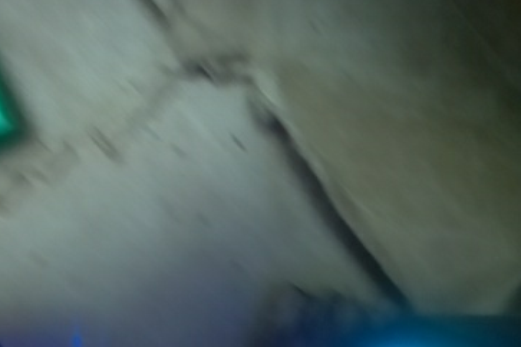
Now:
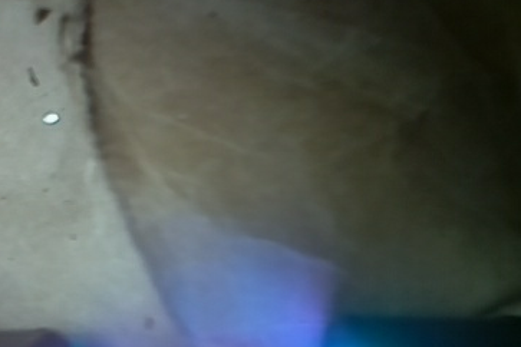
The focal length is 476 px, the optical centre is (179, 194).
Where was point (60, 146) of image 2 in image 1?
[269, 194]
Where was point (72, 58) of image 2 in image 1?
[262, 128]
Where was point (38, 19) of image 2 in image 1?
[233, 102]
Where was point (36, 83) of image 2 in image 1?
[243, 151]
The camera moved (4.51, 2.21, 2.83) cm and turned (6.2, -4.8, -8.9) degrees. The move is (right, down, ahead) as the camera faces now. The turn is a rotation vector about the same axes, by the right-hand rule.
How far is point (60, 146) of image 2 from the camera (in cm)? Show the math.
In image 1: (269, 194)
Lens distortion: small
Without the rotation = (269, 194) rotated by (-6.2, 4.8, 8.9) degrees = (307, 264)
Disparity in x = 307 - 60 = 247 px
Pixels from centre = 307 - 179 = 128 px
Depth = (focal length * move right - pixels from centre * move ahead) / disparity = (476 * 4.51 - 128 * 2.83) / 247 = (2146.76 - 362.24) / 247 = 1784.52 / 247 = 7.2 cm
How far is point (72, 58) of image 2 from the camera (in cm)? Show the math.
In image 1: (262, 128)
Lens distortion: small
Without the rotation = (262, 128) rotated by (-6.2, 4.8, 8.9) degrees = (308, 196)
Disparity in x = 308 - 72 = 236 px
Pixels from centre = 308 - 179 = 129 px
Depth = (focal length * move right - pixels from centre * move ahead) / disparity = (476 * 4.51 - 129 * 2.83) / 236 = (2146.76 - 365.07) / 236 = 1781.69 / 236 = 7.5 cm
